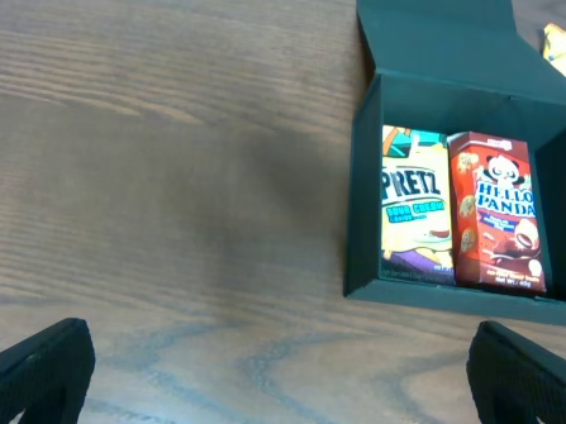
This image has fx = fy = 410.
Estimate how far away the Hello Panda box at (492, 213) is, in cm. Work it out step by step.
Physical span ≈ 7.1 cm
Edges: (453, 215), (536, 211)
Apparent span = √((536 - 453)² + (215 - 211)²) = 83 px
Distance = focal length × physical span / apparent span = 410 × 7.1 / 83 = 35.1 cm
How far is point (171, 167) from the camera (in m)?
0.383
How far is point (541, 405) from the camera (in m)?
0.070
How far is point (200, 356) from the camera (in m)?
0.324
